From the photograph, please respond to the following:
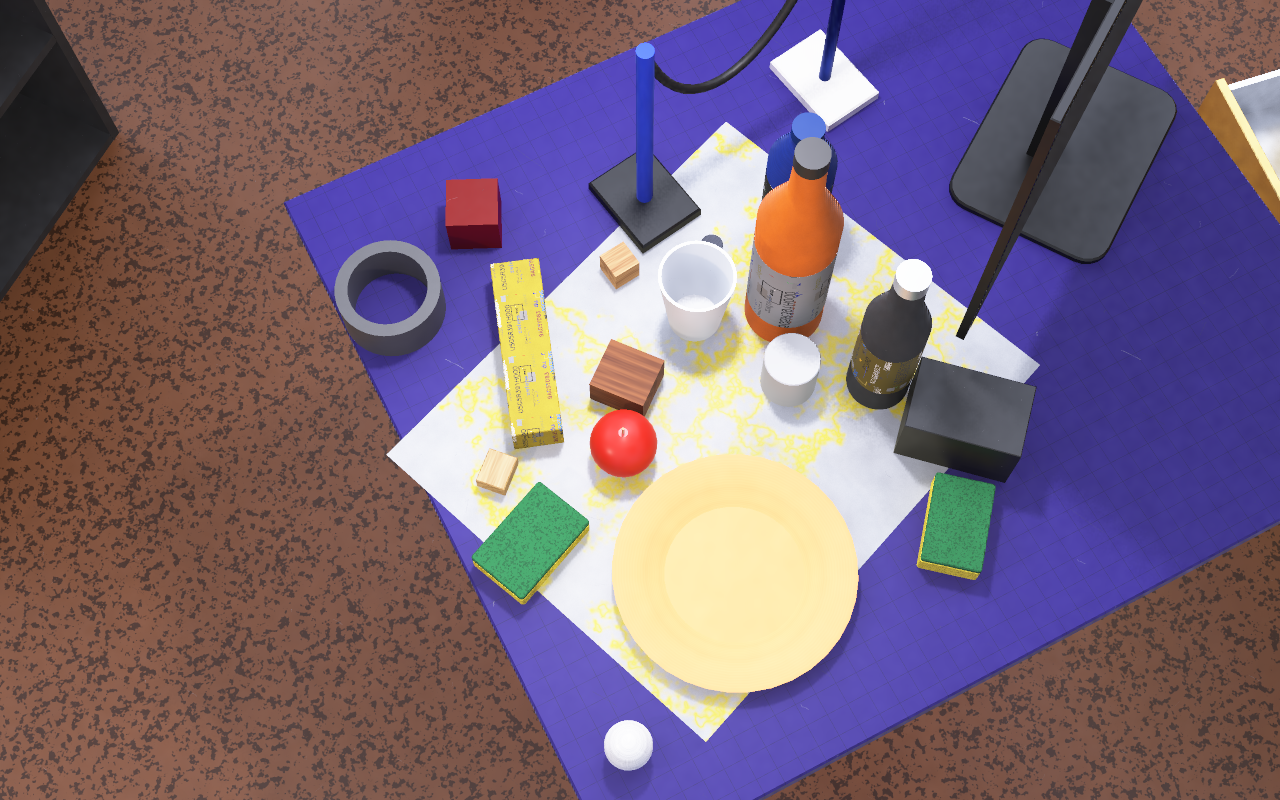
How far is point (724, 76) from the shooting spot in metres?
1.555

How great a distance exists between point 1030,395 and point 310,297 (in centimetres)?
130.5

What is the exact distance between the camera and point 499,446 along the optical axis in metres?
1.576

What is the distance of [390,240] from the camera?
160.2 cm

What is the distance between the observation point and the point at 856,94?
1699 millimetres

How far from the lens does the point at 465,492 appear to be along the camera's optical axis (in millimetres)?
1560

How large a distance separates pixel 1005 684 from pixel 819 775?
286 mm

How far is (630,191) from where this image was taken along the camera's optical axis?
5.441 ft

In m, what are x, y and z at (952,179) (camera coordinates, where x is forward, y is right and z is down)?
(1.670, 0.312, -0.220)

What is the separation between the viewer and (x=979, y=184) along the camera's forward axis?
1667 millimetres

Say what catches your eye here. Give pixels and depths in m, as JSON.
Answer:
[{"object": "cube", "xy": [619, 265], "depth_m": 1.615}, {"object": "bottle", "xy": [891, 339], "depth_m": 1.451}]

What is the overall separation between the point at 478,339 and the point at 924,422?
43.4 cm

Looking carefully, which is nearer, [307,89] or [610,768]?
[610,768]

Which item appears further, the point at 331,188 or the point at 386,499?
the point at 386,499

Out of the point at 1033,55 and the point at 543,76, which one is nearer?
the point at 1033,55

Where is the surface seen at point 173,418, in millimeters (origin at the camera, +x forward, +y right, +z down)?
(2428, -677, 27)

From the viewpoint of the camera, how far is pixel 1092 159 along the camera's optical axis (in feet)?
5.503

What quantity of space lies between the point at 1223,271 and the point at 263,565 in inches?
53.34
